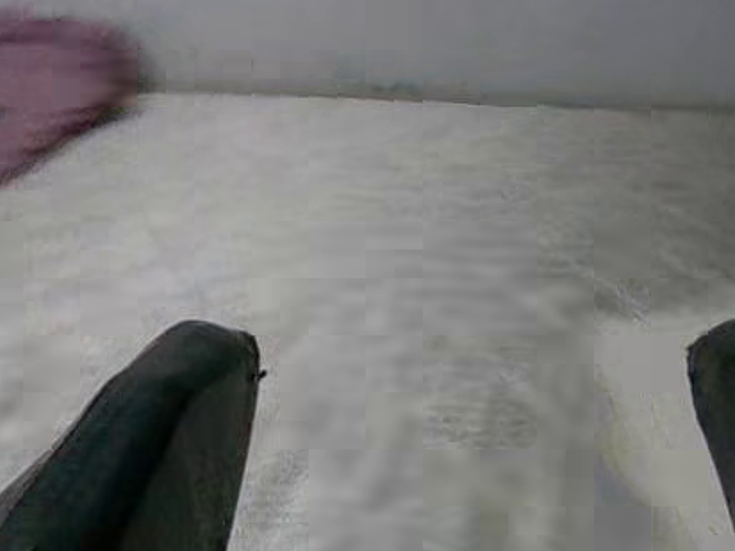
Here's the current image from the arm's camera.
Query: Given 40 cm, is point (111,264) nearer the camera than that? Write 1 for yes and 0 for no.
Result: 0
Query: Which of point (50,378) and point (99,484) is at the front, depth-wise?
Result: point (99,484)
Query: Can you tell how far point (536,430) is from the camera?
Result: 58.4 cm
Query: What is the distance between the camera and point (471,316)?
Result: 72.7 cm
